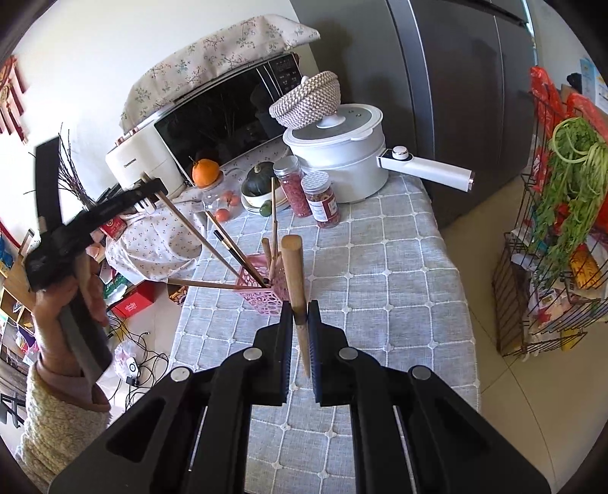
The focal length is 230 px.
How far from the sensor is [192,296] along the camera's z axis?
21.24 inches

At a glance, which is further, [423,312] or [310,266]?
[310,266]

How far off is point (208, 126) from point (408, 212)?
58.5cm

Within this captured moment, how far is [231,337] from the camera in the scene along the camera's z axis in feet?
1.417

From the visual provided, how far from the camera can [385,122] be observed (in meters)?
0.621

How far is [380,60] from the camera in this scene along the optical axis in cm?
44.4

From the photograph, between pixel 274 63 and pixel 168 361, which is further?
pixel 168 361

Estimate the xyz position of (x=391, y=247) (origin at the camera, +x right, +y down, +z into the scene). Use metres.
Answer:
(0.179, -0.007, 0.436)

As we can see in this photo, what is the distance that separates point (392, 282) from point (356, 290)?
2.63 inches

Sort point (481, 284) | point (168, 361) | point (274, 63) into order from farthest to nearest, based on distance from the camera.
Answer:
point (168, 361) > point (481, 284) > point (274, 63)

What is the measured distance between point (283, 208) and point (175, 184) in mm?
437

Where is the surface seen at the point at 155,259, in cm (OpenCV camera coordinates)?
(-55.8, 3.1, 78.3)

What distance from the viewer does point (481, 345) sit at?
1.596 feet

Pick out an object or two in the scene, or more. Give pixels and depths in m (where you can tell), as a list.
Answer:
- grey checked tablecloth (380,288): 0.394 m
- pink basket (262,294): 0.371 m
- thick wooden handle (294,274)

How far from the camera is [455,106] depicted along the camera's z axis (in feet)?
1.350

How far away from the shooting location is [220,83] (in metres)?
0.497

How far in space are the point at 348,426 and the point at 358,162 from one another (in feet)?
1.570

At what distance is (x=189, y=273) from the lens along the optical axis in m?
0.877
